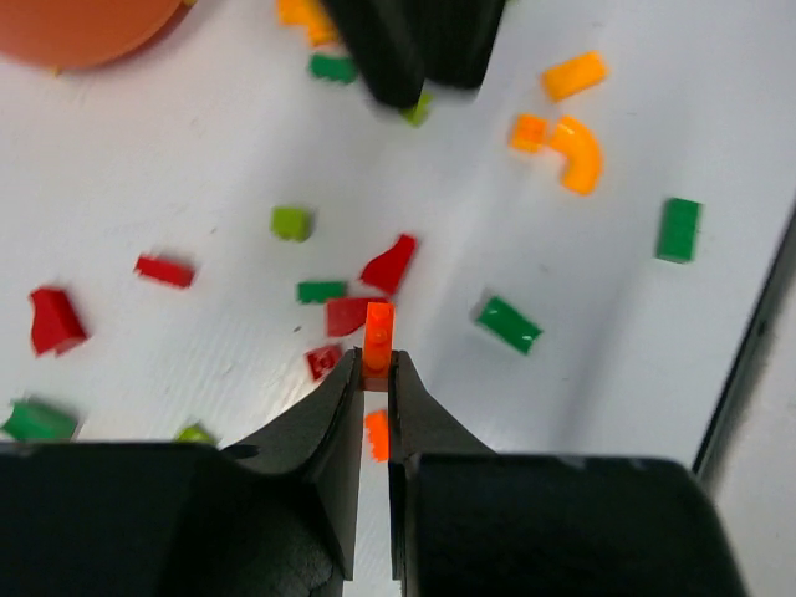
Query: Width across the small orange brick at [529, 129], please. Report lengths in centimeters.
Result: 1.7 centimeters.
